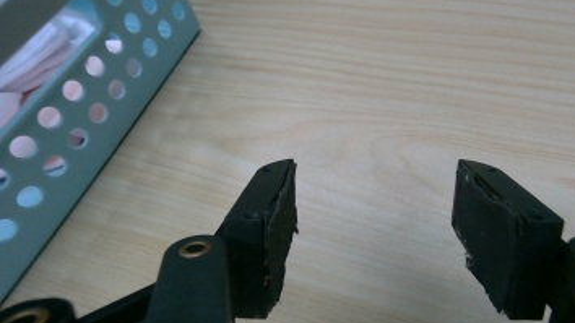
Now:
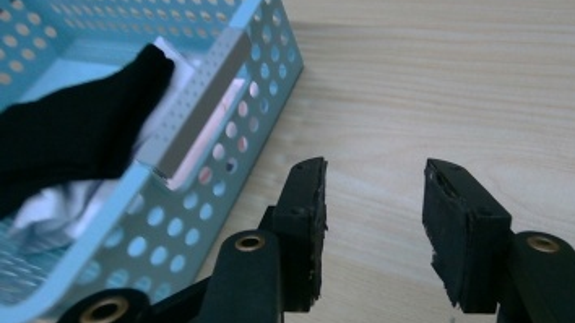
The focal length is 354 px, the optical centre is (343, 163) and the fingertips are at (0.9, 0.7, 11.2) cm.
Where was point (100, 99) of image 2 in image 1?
out of view
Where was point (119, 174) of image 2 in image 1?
out of view
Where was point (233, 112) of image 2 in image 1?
[73, 67]
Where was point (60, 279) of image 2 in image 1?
out of view
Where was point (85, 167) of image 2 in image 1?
out of view
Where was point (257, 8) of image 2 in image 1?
out of view
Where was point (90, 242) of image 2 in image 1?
out of view
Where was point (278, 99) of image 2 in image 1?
[160, 64]
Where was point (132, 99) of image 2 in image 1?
out of view
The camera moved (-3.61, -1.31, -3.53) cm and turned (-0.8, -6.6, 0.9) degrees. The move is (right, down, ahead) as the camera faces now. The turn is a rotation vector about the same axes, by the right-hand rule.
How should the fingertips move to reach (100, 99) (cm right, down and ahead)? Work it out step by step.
Same point in image 1: out of view, so can't triangulate
Estimated depth ~ 23.4 cm
Right of the camera ~ -16.2 cm
Down from the camera ~ -4.3 cm
From the fingertips = (right, down, depth) - fingertips = (-16.2, -4.3, 23.4) - (0.9, 0.7, 11.2) = (-17.1, -5.0, 12.2) cm
Between the fingers? no
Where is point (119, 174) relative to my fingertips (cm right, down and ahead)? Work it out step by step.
Same point in image 1: out of view, so can't triangulate
Estimated depth ~ 21.9 cm
Right of the camera = (x - centre x) * depth / focal length = (119 - 343) * 21.9 / 354 = -13.9 cm
Down from the camera = (y - centre y) * depth / focal length = (174 - 163) * 21.9 / 354 = 0.7 cm
From the fingertips = (right, down, depth) - fingertips = (-13.9, 0.7, 21.9) - (0.9, 0.7, 11.2) = (-14.8, 0.0, 10.7) cm
Between the fingers? no
